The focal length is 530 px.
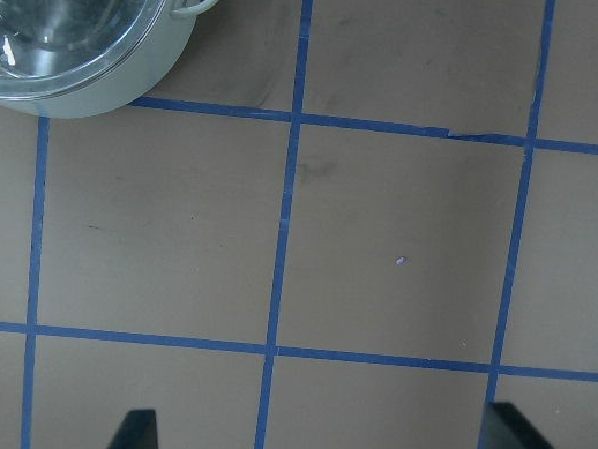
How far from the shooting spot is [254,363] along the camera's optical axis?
0.551m

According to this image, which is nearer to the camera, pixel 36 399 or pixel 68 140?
pixel 68 140

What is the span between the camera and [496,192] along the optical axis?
1.778 ft

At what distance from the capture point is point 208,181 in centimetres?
52.2

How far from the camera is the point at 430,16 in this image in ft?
1.684

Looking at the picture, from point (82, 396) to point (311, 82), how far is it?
1.292ft

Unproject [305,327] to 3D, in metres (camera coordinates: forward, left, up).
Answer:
(0.549, -0.006, -0.105)

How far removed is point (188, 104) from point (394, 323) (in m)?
0.302

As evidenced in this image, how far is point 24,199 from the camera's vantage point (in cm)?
51.2

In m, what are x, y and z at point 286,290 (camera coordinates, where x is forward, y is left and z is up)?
(0.542, 0.012, -0.067)

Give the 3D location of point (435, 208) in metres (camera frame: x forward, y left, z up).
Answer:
(0.540, -0.137, 0.016)

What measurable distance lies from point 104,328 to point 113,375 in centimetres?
5.1

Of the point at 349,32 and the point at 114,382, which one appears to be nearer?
the point at 349,32

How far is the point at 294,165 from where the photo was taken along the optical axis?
1.723 ft

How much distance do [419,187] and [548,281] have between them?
168 millimetres

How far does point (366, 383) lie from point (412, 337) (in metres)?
0.068

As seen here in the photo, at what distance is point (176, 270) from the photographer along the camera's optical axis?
53.2 cm

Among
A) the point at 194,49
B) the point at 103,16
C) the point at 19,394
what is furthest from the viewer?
the point at 19,394

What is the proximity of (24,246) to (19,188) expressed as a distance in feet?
0.188

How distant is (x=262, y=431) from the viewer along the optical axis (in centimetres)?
56.2

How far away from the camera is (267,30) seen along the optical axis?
1.659 feet

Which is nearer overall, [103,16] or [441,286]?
[103,16]

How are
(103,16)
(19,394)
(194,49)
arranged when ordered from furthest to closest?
(19,394)
(194,49)
(103,16)
